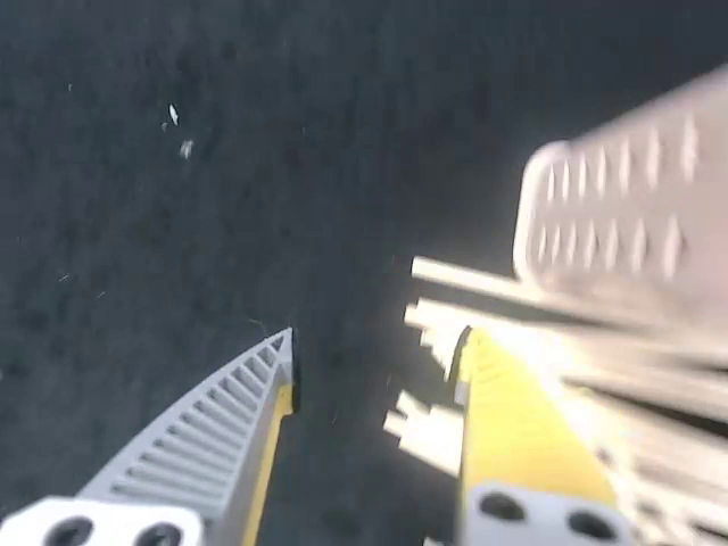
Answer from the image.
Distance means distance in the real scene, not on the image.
<question>What is the distance between the spot at pixel 427,366 and the spot at pixel 575,336, measured point to point? A rough figure will do. Reply in plain English.</question>
<answer>Roughly 3 inches.</answer>
<question>Please tell me the depth of the spot at pixel 565,89 as seen from the camera. A rough figure will do. Reply in plain English.</question>
<answer>Close to 10 inches.</answer>
<question>Estimate how far from the lens the spot at pixel 352,355 is. A rough figure will do. Reply in plain English.</question>
<answer>The spot at pixel 352,355 sits about 10 inches away.</answer>
<question>Calculate the distance from the spot at pixel 406,259 to the spot at pixel 653,81. A rough figure will do. Reply in plain English.</question>
<answer>Somewhere around 6 inches.</answer>
